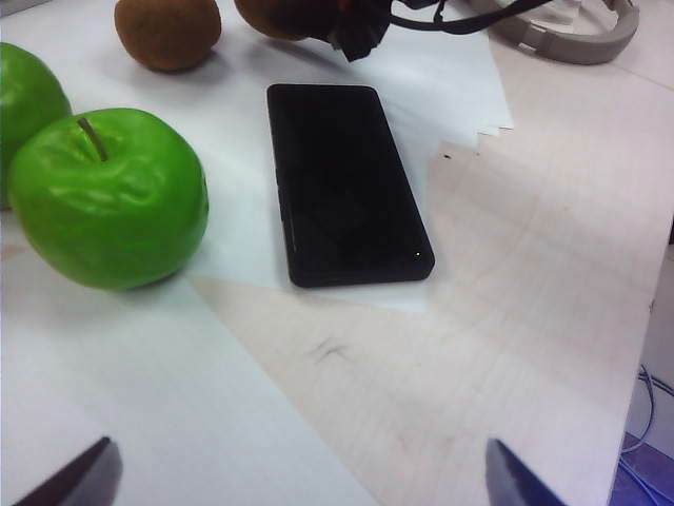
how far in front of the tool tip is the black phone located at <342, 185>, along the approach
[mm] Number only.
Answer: 205
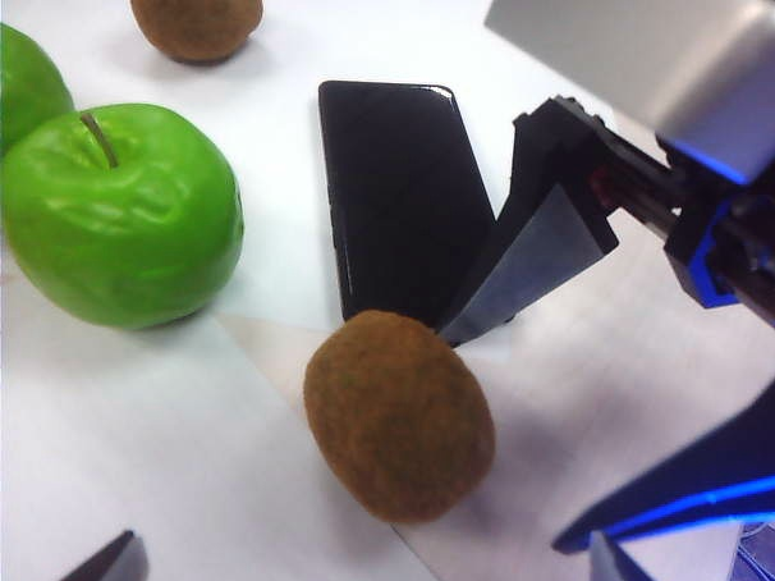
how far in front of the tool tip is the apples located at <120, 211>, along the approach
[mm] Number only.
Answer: 108
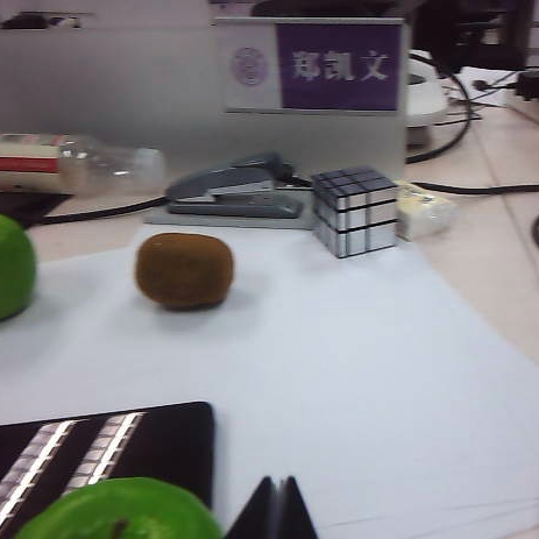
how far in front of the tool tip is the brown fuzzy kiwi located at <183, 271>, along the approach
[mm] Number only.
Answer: 251
